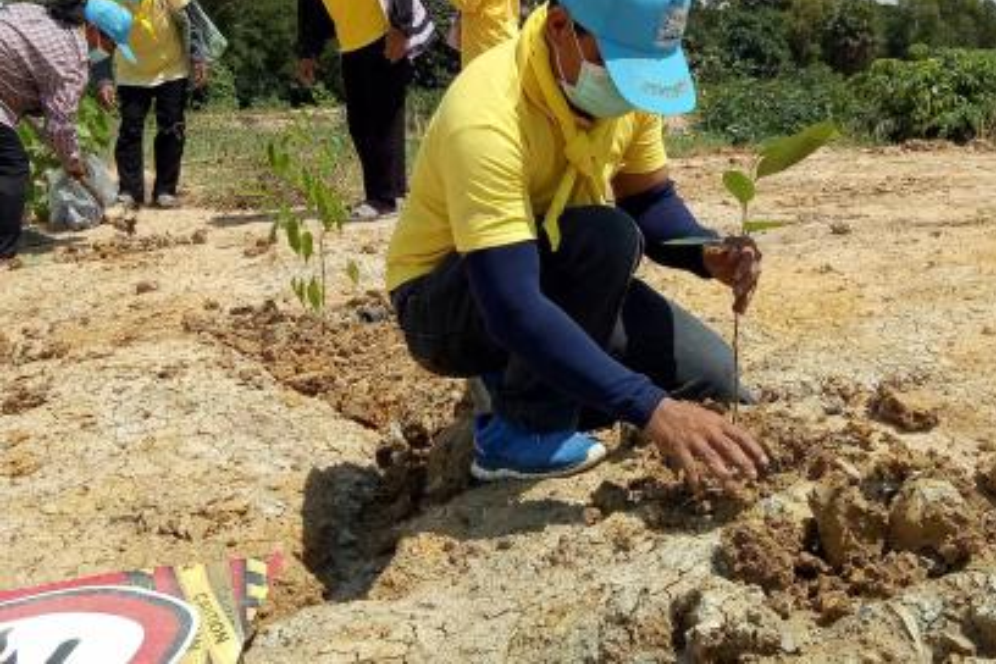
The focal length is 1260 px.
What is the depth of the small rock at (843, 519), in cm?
183.3
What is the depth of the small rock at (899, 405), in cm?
239.6
